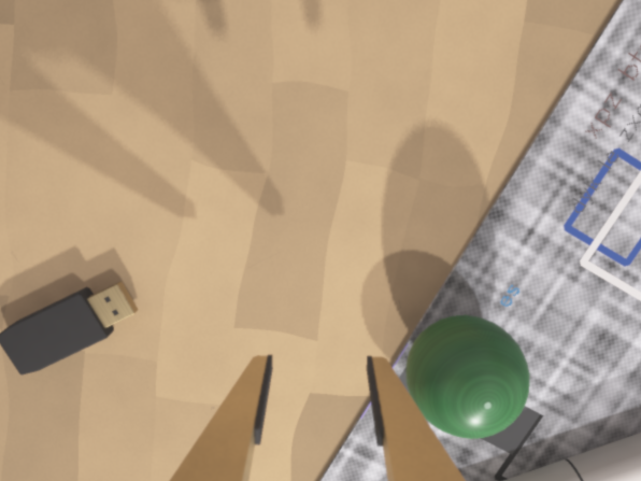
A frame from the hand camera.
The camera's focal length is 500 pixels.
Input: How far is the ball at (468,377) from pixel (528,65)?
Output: about 0.106 metres
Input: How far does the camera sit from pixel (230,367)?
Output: about 0.186 metres
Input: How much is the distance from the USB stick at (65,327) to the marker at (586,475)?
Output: about 0.195 metres
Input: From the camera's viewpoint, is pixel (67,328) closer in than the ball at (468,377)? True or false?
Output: false
